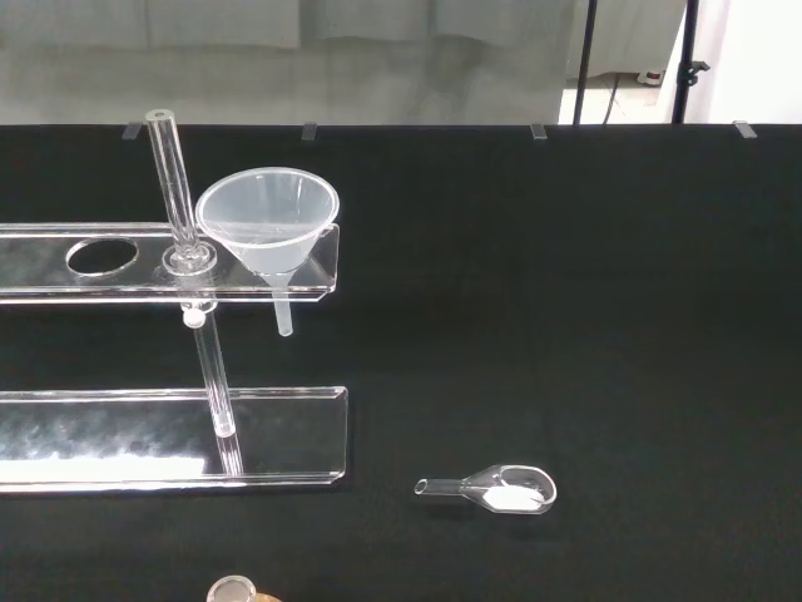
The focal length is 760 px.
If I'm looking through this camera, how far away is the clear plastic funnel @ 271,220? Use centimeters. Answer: 52.8 cm.
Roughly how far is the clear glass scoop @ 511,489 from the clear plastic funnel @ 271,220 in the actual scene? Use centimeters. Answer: 27.2 cm.
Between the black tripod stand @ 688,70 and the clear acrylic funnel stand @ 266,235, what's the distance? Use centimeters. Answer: 101.7 cm.
